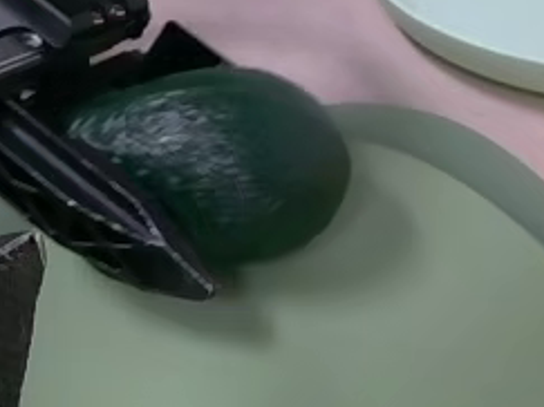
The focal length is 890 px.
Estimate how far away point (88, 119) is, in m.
0.240
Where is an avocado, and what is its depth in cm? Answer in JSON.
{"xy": [236, 148], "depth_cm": 23.6}
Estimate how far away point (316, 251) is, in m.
0.253
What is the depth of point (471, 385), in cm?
21.5
